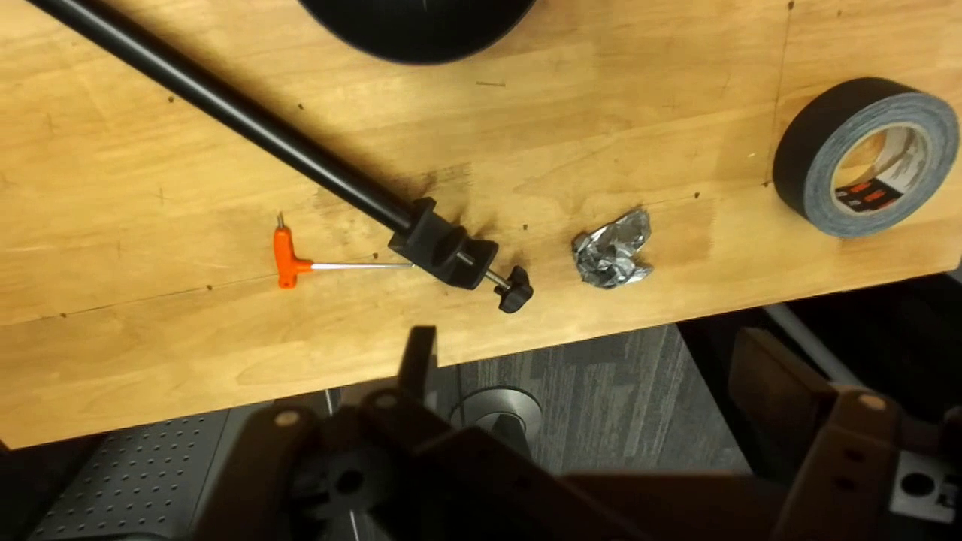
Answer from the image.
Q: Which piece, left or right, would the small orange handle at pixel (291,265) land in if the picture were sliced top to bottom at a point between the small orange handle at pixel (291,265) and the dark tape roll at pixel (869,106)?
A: Left
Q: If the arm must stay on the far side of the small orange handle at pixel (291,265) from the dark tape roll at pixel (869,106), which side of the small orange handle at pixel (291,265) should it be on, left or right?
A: Left
